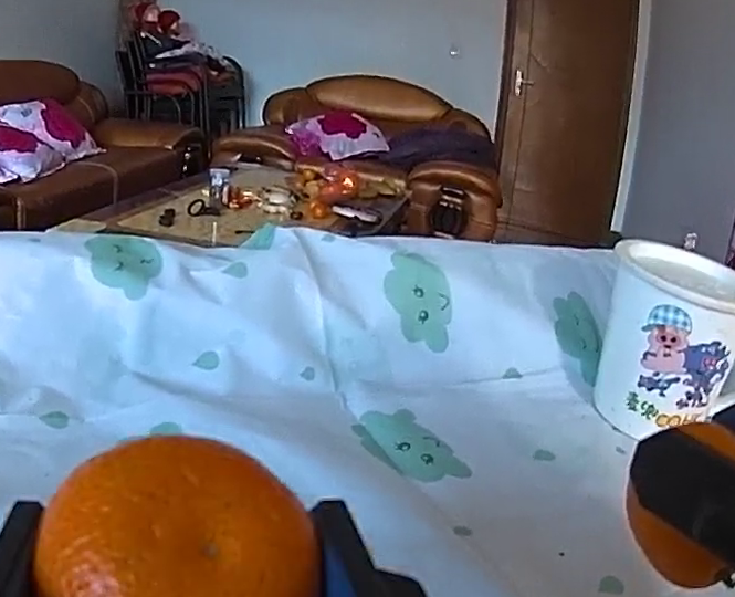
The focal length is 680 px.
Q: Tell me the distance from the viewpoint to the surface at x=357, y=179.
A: Roughly 225.6 centimeters.
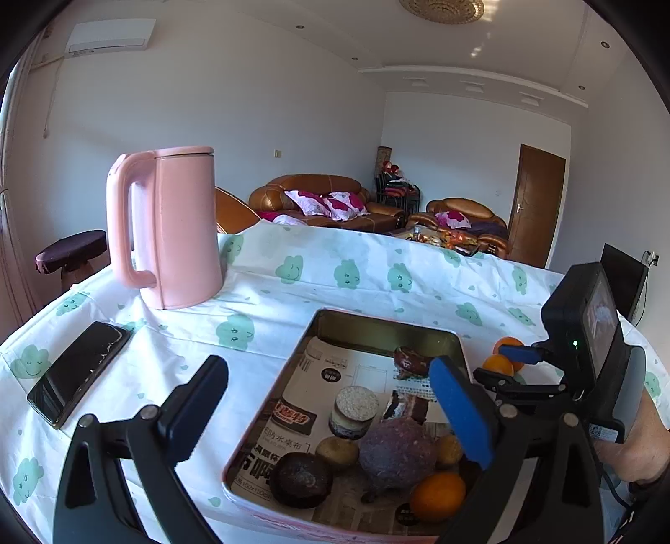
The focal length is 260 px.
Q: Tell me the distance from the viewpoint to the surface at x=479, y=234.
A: Roughly 311.5 centimeters.
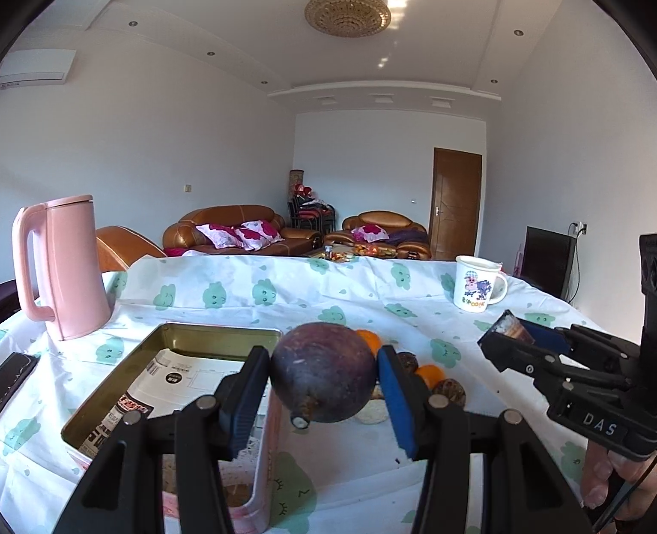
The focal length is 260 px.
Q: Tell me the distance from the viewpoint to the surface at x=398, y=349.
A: Roughly 32.6 centimeters.
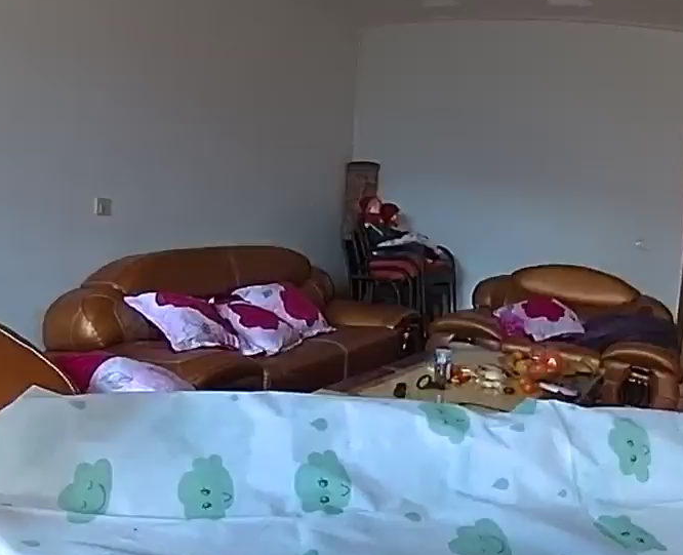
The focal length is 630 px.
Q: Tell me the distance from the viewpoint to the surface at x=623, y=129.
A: Roughly 421.7 centimeters.
